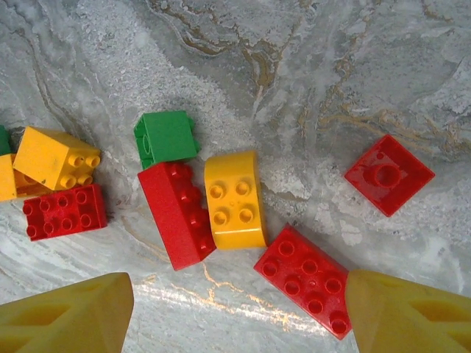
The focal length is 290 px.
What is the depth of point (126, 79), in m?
0.21
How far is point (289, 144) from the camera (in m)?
0.18
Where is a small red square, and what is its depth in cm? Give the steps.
Position in the image: (388, 174)
Endpoints: (365, 153), (411, 196)
Apparent size = √((411 − 365)² + (196 − 153)²) = 63 px
Real size ≈ 3.2 cm
Distance = focal length × real size ÷ apparent size = 290 × 3.2 ÷ 63 = 14.7 cm
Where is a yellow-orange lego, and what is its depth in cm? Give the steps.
Position in the image: (231, 174)
Endpoints: (228, 154), (240, 247)
Apparent size = √((240 − 228)² + (247 − 154)²) = 94 px
Real size ≈ 5.9 cm
Distance = focal length × real size ÷ apparent size = 290 × 5.9 ÷ 94 = 18.2 cm
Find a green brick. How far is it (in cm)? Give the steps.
Position in the image: (164, 132)
Endpoints: (160, 112), (171, 160)
Apparent size = √((171 − 160)² + (160 − 112)²) = 49 px
Real size ≈ 3.1 cm
Distance = focal length × real size ÷ apparent size = 290 × 3.1 ÷ 49 = 18.3 cm
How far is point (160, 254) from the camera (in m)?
0.21
